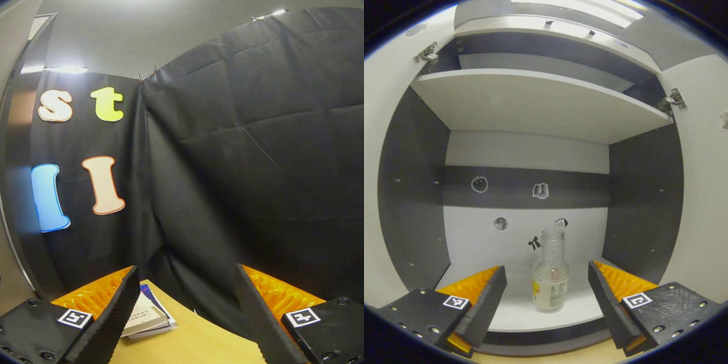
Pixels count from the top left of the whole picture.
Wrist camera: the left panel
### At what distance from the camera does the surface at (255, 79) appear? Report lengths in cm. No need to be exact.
I'd say 58 cm.

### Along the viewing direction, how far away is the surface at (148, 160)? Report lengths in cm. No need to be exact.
The camera is 103 cm from the surface at (148, 160).

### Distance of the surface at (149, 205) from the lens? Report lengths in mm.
The depth is 1007 mm.

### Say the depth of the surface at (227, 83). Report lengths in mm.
Depth: 666 mm.

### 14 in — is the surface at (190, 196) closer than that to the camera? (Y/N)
N

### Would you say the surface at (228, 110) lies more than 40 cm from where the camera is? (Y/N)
Y

